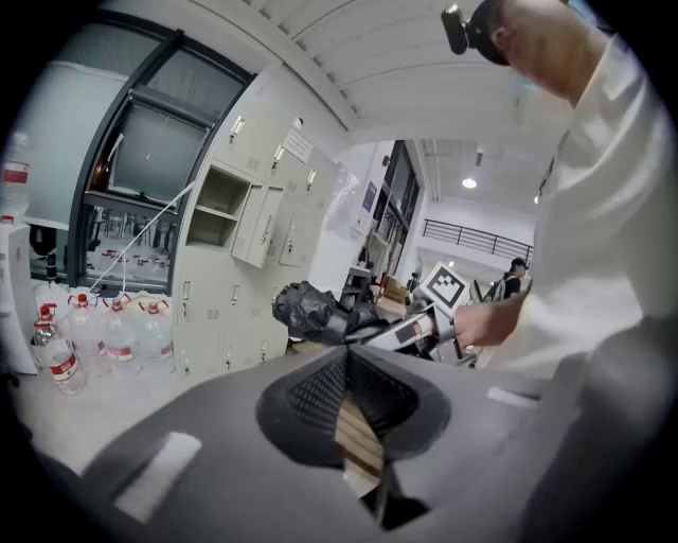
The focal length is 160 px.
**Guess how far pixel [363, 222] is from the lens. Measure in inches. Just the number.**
100.7

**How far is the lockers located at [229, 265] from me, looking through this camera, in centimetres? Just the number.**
80.6

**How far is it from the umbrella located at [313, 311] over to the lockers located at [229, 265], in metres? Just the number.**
0.829

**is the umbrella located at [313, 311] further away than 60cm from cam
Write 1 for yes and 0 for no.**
0

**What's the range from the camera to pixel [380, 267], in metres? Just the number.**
3.063

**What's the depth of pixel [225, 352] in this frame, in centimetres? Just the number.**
87.8

